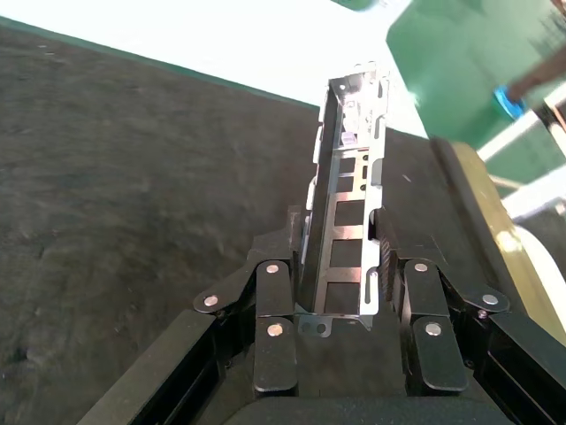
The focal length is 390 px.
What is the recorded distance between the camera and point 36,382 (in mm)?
152

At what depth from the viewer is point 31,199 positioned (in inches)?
7.01

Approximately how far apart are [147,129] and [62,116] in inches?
1.55

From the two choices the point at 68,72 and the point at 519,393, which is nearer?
the point at 519,393

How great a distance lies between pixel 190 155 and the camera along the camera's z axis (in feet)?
0.733

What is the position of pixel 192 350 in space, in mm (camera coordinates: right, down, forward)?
(-21, 33, 93)

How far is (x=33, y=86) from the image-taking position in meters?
0.199

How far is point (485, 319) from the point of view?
0.097 metres

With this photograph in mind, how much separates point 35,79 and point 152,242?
0.327 feet

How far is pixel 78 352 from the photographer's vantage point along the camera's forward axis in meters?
0.162

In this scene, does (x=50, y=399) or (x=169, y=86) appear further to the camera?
(x=169, y=86)

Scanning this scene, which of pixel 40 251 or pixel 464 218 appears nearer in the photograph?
pixel 40 251

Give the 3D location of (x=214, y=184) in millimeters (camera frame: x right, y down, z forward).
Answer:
(-38, -16, 223)

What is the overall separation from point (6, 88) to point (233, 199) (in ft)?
0.387

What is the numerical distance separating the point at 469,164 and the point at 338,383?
10.50 inches

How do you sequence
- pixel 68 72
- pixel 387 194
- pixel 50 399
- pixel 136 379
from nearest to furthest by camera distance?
pixel 136 379
pixel 50 399
pixel 68 72
pixel 387 194

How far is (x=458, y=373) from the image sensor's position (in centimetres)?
8.0

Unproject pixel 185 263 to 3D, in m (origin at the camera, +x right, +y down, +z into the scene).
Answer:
(-0.048, 0.025, 0.197)

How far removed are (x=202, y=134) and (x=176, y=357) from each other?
165 mm

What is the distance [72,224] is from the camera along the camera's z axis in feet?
0.594

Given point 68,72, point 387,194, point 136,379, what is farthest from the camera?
point 387,194

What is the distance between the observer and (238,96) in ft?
0.839

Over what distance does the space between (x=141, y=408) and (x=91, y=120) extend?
0.169 m
